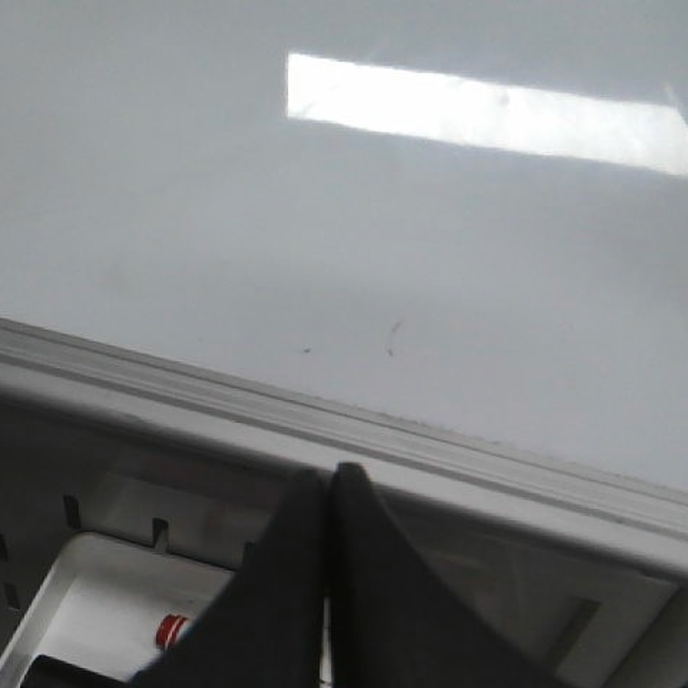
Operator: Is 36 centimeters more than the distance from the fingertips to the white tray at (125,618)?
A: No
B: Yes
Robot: B
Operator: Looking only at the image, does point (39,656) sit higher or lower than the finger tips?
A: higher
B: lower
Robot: B
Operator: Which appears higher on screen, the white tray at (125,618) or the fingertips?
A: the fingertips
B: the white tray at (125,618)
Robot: A
